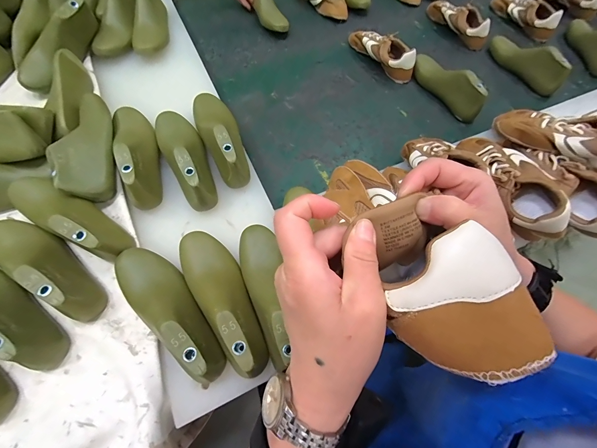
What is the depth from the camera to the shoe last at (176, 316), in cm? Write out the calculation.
Edges: (126, 250), (220, 375)
Real span parallel to the image plane: about 21.4 cm
Span in the image = sqrt((220 - 126)^2 + (375 - 250)^2) = 156 px
Focal length: about 280 px
Depth = focal length * real span / span in the image = 280 * 21.4 / 156 = 38.4 cm
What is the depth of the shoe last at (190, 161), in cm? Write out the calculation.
Edges: (163, 111), (213, 207)
Real span parallel to the image plane: about 19.5 cm
Span in the image = sqrt((213 - 163)^2 + (207 - 111)^2) = 108 px
Depth = focal length * real span / span in the image = 280 * 19.5 / 108 = 50.6 cm
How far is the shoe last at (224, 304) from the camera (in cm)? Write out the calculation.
Edges: (190, 231), (261, 373)
Real span parallel to the image plane: about 22.2 cm
Span in the image = sqrt((261 - 190)^2 + (373 - 231)^2) = 159 px
Depth = focal length * real span / span in the image = 280 * 22.2 / 159 = 39.1 cm
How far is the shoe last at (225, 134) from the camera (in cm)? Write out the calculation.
Edges: (200, 93), (246, 185)
Real span parallel to the image plane: about 19.3 cm
Span in the image = sqrt((246 - 200)^2 + (185 - 93)^2) = 103 px
Depth = focal length * real span / span in the image = 280 * 19.3 / 103 = 52.5 cm
